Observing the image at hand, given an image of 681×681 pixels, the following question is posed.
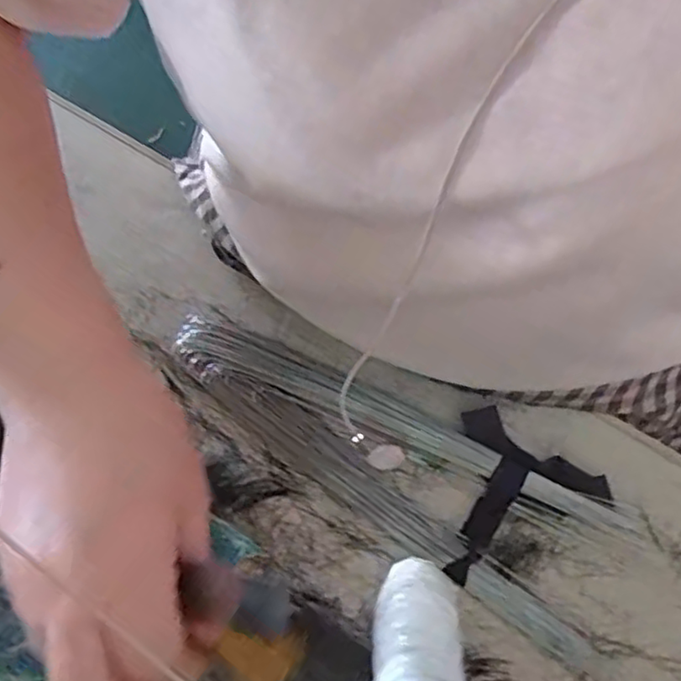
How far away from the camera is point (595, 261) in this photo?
8.47 inches

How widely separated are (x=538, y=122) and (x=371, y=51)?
0.164 ft

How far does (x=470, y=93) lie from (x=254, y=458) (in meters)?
0.237

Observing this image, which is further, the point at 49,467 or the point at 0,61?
the point at 0,61

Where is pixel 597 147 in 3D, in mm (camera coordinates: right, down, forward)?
(68, -51, 178)

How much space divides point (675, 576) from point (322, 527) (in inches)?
7.15

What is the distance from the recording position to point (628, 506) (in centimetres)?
35.5

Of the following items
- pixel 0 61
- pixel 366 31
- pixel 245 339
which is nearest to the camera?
pixel 366 31

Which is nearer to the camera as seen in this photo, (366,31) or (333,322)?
(366,31)

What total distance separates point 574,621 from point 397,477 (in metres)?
0.111

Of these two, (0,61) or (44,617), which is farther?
(0,61)

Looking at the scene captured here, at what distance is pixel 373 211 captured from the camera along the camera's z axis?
22.4 cm

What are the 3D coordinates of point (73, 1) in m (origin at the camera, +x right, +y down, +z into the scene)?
(-0.109, -0.139, 0.274)

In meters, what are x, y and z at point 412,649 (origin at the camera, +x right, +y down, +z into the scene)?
(0.023, 0.099, 0.214)

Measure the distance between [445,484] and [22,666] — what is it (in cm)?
21.2

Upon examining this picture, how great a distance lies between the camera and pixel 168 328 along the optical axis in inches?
15.89

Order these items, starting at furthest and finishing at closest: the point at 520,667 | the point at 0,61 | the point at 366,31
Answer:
1. the point at 520,667
2. the point at 0,61
3. the point at 366,31

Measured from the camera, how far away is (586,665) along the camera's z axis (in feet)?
1.048

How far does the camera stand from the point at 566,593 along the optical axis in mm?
335

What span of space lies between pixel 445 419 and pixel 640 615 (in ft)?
0.444

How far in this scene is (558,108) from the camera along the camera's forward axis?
0.583 feet

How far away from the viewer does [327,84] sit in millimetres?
192

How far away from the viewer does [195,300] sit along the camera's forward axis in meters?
0.410
